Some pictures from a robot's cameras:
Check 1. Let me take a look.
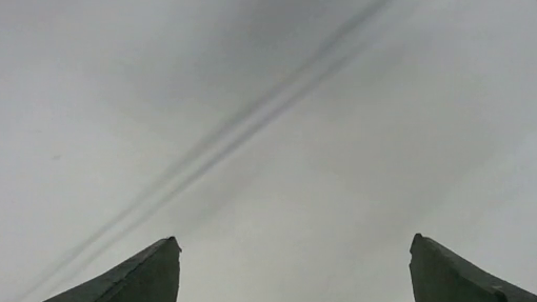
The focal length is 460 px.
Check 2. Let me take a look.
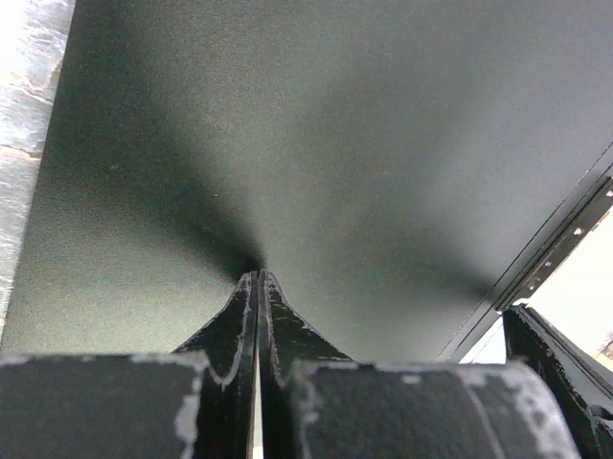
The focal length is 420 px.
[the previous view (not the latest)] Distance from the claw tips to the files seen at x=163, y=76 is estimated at 9.2 centimeters.
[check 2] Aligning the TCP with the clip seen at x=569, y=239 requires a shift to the right.
